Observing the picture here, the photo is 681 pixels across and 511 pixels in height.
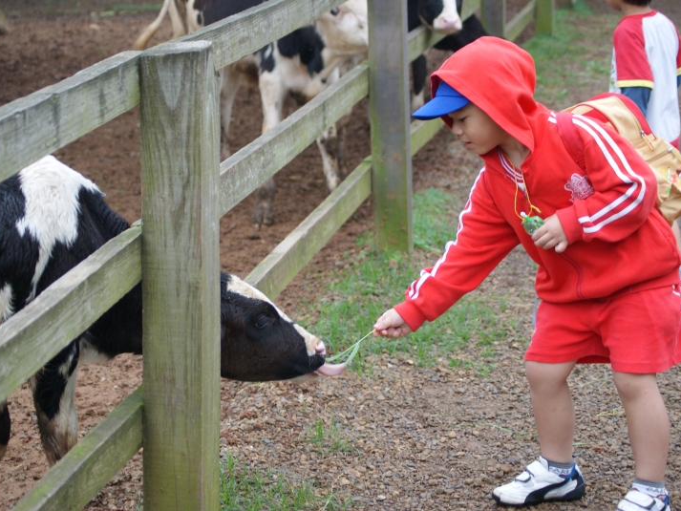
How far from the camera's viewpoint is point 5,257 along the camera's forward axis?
509 centimetres

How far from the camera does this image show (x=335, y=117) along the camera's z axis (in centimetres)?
823

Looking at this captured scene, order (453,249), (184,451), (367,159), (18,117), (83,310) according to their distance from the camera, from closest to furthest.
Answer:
(18,117) < (83,310) < (184,451) < (453,249) < (367,159)

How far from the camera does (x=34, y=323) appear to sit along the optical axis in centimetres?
337

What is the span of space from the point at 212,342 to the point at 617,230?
1.15m

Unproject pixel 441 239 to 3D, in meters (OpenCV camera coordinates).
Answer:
(0.63, -0.10, 10.45)

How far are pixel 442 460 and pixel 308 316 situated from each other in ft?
7.92

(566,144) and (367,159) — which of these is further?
(367,159)

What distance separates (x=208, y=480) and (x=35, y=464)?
212 cm

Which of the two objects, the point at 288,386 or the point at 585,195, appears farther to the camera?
the point at 288,386

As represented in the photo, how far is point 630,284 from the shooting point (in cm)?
479

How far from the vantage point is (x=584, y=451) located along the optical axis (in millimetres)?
6183

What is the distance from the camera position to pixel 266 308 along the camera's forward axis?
5709mm

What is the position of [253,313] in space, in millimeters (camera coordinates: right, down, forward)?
(-295, 198, 5658)

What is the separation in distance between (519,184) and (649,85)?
300cm

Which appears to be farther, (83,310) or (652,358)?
(652,358)

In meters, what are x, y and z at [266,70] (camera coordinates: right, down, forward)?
(-0.53, -1.33, 11.94)

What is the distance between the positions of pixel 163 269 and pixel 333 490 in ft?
6.03

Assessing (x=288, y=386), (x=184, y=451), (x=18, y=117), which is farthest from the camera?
(x=288, y=386)

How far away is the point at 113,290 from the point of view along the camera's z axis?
397cm

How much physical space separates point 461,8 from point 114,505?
27.6 ft

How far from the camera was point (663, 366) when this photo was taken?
4.78m

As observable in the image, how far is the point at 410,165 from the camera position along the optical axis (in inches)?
381
